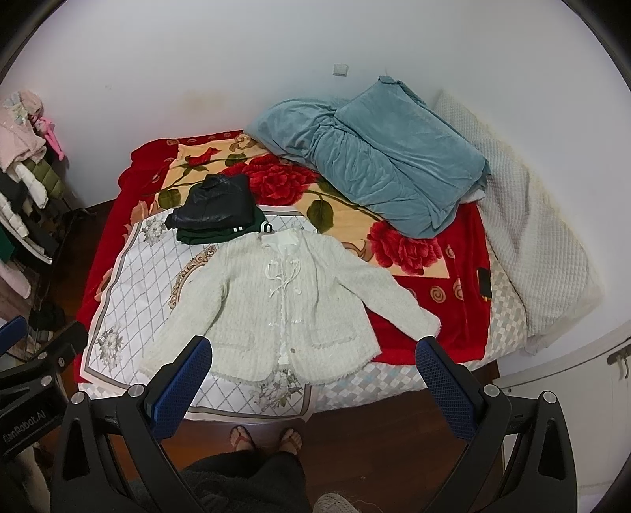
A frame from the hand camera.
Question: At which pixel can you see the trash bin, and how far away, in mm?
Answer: I don't see any trash bin in this image.

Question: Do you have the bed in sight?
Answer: yes

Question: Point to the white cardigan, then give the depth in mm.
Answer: (284,304), 756 millimetres

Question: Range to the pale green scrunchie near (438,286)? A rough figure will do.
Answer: I don't see the pale green scrunchie anywhere in the frame.

